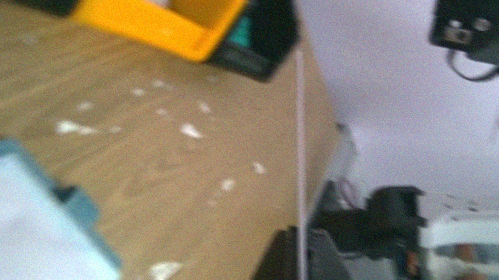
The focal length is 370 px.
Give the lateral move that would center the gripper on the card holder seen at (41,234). Left 131 mm
